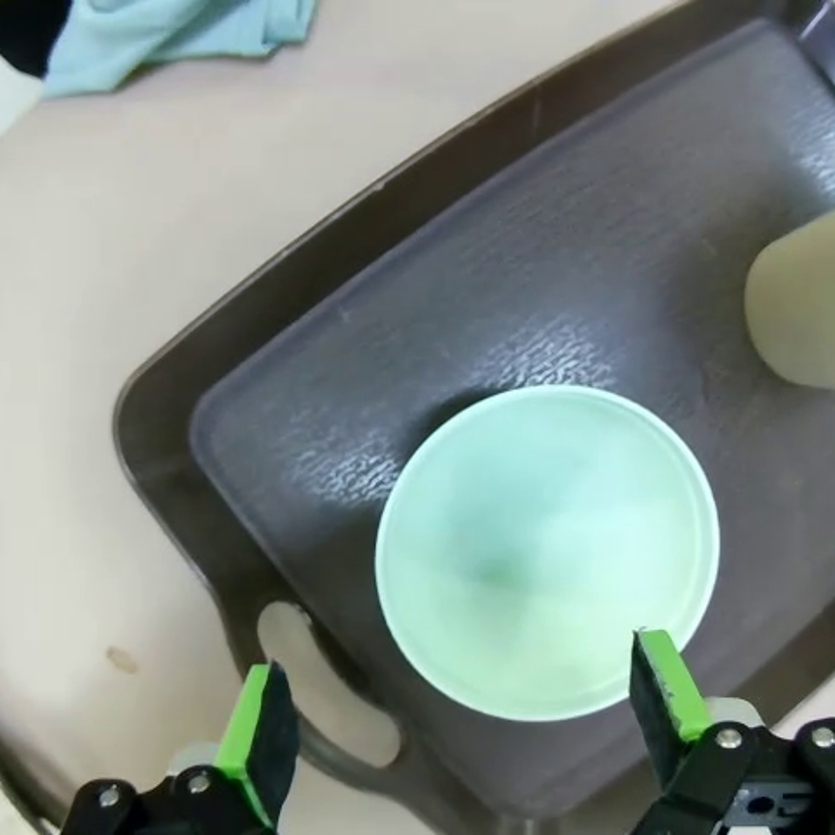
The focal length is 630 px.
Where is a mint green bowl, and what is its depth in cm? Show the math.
Position in the image: (548, 548)
Edge pixels: (412, 667), (677, 436)
Apparent size = √((677 − 412)² + (667 − 436)²) = 352 px
True size ≈ 11.9 cm
Depth = focal length × true size / apparent size = 630 × 11.9 / 352 = 21.3 cm
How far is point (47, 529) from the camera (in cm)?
23.1
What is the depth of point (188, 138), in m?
0.227
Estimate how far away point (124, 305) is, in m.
0.228
